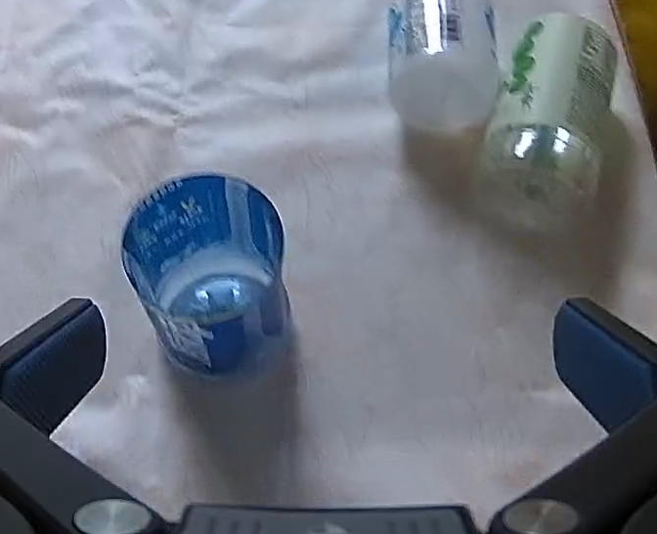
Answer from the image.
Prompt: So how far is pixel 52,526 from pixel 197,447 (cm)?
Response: about 27.5 centimeters

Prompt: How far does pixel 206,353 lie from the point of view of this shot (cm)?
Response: about 31.1 centimeters

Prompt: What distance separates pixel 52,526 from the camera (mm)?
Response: about 61 millimeters

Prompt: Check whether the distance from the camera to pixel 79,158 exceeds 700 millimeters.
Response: no

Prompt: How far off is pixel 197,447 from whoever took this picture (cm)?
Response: about 32.7 centimeters

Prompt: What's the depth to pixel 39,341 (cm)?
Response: about 11.0 centimeters

